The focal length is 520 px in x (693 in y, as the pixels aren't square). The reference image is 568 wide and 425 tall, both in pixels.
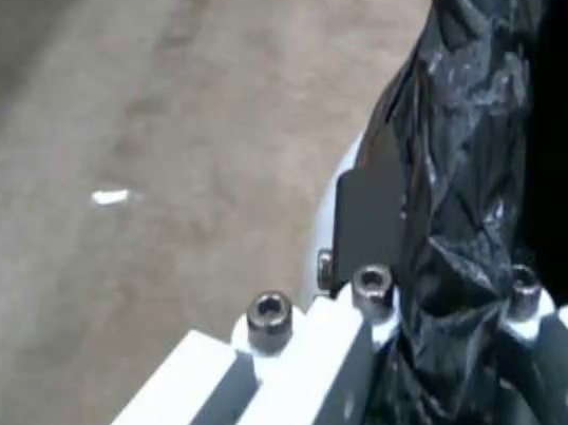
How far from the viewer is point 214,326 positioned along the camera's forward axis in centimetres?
54.8

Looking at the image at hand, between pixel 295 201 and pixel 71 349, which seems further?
pixel 295 201

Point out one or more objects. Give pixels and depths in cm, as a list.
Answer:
- black bag liner (481, 99): 9.4 cm

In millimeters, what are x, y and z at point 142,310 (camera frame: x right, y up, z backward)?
(-139, -72, -551)

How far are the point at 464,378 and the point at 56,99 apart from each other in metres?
0.69

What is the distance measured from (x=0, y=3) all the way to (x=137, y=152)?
0.30 meters

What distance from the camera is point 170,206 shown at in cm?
62.3

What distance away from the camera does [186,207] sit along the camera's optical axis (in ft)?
2.05

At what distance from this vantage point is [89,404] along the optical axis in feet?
1.64

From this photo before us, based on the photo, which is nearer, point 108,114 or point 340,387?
point 340,387

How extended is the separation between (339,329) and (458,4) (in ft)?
0.19

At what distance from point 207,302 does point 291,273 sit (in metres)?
0.09

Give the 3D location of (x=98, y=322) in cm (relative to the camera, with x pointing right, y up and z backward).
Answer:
(-17.6, -7.8, -54.0)

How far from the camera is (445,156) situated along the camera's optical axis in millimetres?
93

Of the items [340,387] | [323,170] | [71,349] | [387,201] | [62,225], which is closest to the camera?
[340,387]

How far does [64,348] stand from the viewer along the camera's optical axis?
52.3 centimetres

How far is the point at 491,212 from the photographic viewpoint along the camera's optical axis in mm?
91

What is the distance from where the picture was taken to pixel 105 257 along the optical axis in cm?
57.9
